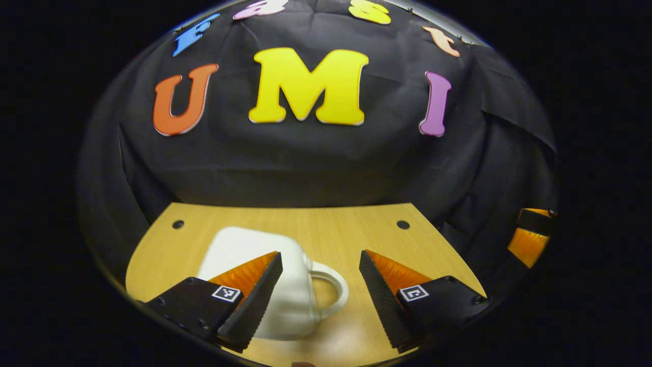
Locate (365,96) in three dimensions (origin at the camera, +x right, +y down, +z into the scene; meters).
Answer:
(0.113, -0.283, 0.381)

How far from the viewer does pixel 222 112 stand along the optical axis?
1.143 feet

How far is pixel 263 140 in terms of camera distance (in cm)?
41.3

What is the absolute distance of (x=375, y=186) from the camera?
55.0 centimetres

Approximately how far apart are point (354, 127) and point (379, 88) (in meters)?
0.158

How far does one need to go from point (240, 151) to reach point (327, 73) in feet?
1.165

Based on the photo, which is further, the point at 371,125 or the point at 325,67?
the point at 371,125

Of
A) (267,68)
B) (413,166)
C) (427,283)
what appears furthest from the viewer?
(413,166)

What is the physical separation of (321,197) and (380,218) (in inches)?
10.14

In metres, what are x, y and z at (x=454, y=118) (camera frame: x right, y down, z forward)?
(0.503, -0.298, 0.425)

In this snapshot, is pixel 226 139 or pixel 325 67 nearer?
pixel 325 67

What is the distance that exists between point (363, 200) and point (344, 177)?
14.0 cm

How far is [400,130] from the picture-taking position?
1.460 feet

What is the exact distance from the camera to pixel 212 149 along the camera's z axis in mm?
397

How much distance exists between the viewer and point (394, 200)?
1.970 feet

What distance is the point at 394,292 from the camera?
0.067 m

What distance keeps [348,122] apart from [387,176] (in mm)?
255

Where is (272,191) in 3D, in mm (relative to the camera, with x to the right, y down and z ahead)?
(-172, 24, 507)

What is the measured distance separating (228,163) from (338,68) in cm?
45.0

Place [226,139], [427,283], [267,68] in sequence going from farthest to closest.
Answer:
[226,139]
[267,68]
[427,283]

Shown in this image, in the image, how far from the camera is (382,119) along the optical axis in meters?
0.421

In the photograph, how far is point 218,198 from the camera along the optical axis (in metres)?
0.488

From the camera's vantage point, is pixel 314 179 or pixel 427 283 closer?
pixel 427 283
